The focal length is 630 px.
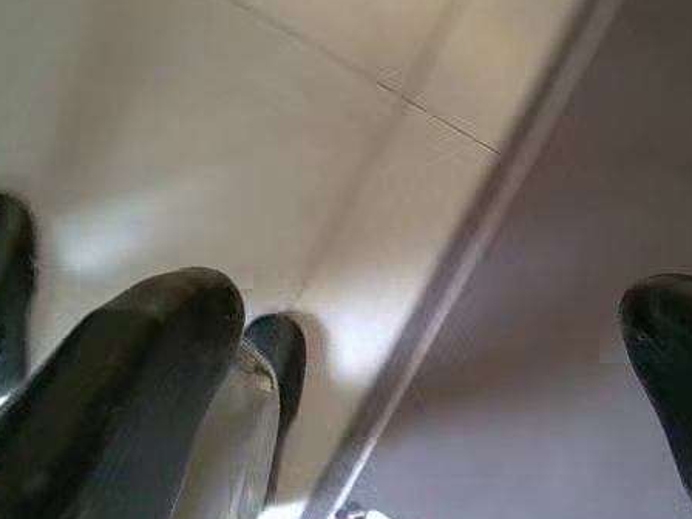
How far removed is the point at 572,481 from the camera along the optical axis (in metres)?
0.625

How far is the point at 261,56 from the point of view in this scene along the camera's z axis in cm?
60.9

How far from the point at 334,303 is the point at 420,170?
0.159 m

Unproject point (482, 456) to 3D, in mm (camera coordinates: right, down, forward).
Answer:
(139, 200, 627)

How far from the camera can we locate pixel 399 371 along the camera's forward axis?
2.054 feet

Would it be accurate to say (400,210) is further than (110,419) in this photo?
Yes

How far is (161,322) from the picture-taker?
7.6 cm

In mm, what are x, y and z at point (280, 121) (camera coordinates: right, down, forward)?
(-65, -139, 614)

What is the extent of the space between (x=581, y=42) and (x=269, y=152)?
336mm

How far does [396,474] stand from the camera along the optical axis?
0.632m

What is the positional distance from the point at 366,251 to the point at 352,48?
0.669ft

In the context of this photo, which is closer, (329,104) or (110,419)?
(110,419)

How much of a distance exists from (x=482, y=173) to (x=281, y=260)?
22.0cm

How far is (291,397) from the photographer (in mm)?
614

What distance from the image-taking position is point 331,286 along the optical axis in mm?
622

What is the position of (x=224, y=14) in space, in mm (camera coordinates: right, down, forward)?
(-120, -244, 605)

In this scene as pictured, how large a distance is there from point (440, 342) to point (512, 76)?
280mm

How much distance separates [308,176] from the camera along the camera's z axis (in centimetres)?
61.7

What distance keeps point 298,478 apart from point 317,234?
247 millimetres

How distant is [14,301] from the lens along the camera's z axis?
1.964ft

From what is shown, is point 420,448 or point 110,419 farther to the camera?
point 420,448
